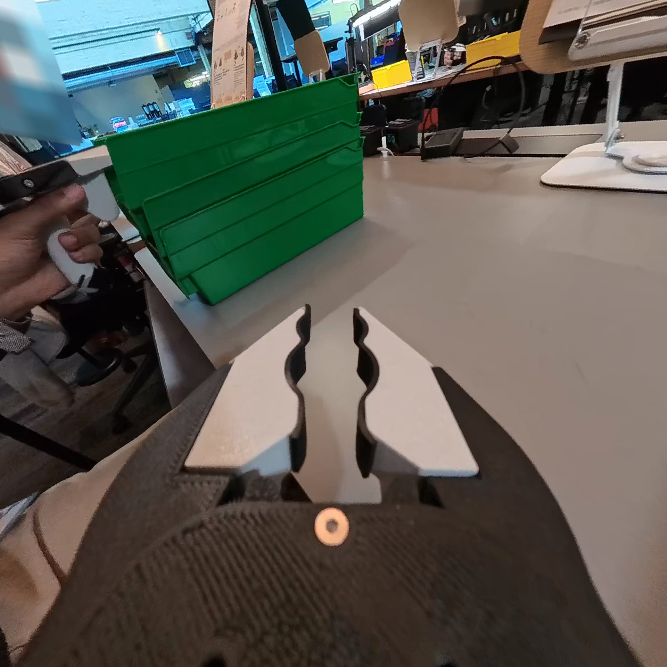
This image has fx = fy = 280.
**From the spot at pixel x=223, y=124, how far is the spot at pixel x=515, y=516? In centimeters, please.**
33.9 centimeters

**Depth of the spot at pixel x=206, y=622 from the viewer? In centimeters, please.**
4.0 centimeters

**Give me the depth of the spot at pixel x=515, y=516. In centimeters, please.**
5.5 centimeters

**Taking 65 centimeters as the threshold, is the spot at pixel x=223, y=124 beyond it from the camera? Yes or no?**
no

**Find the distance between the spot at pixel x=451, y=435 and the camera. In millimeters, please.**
71 millimeters

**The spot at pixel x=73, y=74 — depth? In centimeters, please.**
435.4 centimeters

